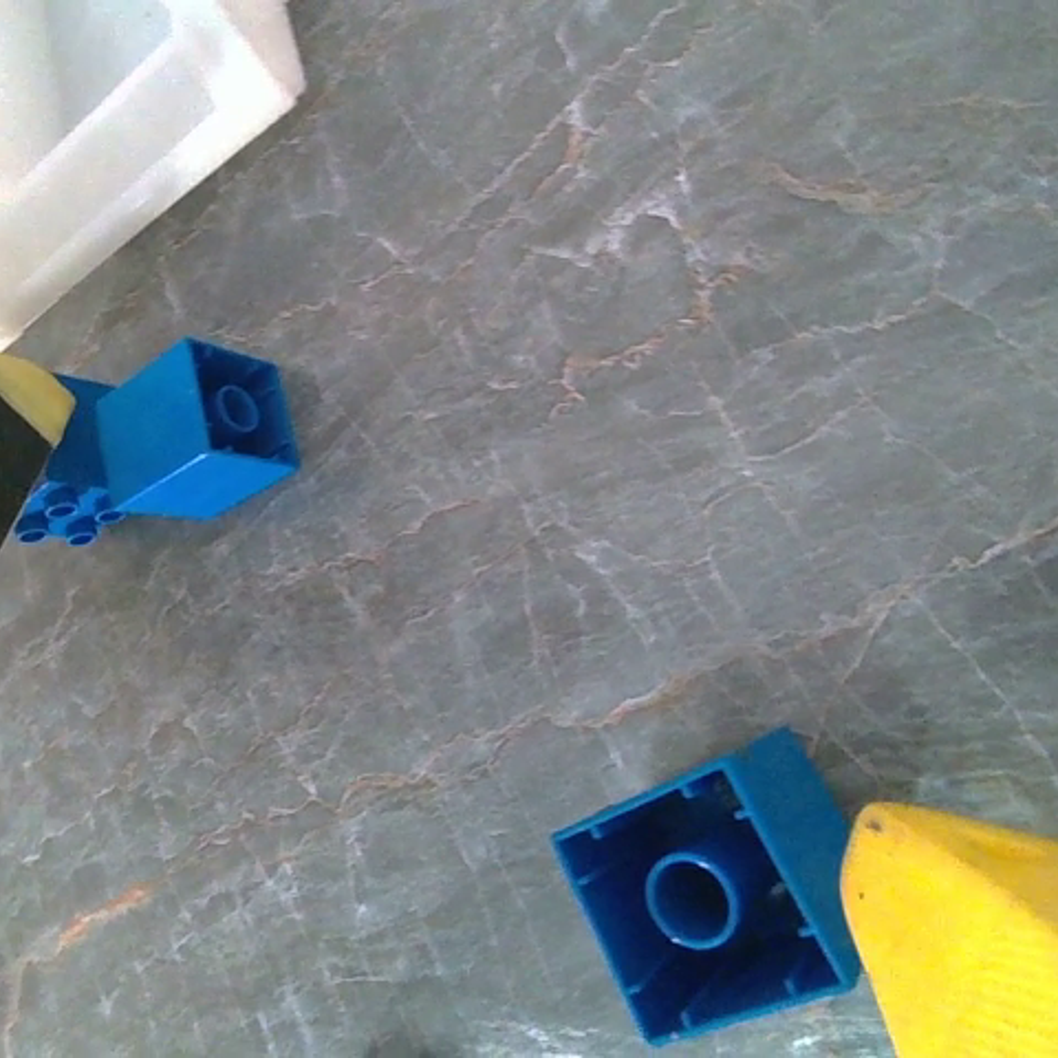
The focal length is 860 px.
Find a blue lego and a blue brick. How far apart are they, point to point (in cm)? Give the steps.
Blue lego: at (702, 880), depth ≈ 13.0 cm
Blue brick: at (197, 430), depth ≈ 20.6 cm
Difference across the image ≈ 12.2 cm
Depth difference = 20.6 − 13.0 = 7.6 cm
Distance = √(difference across the image² + depth difference²) = √(12.2² + 7.6²) = 14.4 cm
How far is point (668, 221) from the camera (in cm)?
17.3
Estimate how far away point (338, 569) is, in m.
0.218
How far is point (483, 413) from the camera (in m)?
0.196
